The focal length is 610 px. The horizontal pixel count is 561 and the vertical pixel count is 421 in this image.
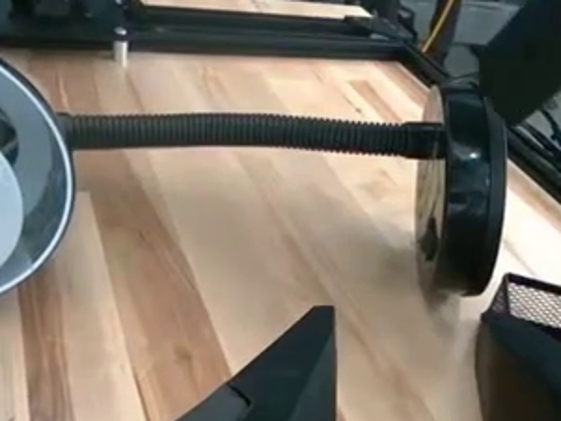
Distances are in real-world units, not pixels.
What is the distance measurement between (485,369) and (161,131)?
0.301 m

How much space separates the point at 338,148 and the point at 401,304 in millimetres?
101

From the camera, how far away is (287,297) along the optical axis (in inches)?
13.55

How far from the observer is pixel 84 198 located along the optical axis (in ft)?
1.267

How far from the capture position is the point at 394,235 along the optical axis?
0.408m

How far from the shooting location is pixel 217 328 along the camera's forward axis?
1.039 feet

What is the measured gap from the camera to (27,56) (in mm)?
535

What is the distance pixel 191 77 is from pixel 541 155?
32.1 centimetres

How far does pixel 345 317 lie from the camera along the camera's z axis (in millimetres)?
337

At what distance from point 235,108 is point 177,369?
28.4 centimetres

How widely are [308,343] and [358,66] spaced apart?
60.1 centimetres

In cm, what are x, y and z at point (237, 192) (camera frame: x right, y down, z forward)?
(-2.8, -1.2, 42.0)

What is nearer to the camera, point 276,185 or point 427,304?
point 427,304

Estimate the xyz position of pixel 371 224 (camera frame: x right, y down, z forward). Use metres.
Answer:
(0.064, 0.010, 0.414)

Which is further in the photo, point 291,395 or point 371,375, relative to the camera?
point 371,375

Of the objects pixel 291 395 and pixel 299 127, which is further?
pixel 299 127

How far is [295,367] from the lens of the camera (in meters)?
0.079

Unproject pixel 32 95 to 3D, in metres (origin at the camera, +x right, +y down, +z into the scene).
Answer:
(-0.105, -0.049, 0.274)

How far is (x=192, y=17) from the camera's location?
61.9cm

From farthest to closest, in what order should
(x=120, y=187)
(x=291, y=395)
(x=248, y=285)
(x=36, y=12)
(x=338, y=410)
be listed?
1. (x=36, y=12)
2. (x=120, y=187)
3. (x=248, y=285)
4. (x=338, y=410)
5. (x=291, y=395)

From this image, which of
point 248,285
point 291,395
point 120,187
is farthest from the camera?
point 120,187

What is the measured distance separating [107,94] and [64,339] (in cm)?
26.5

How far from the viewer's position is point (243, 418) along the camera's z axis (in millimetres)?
66
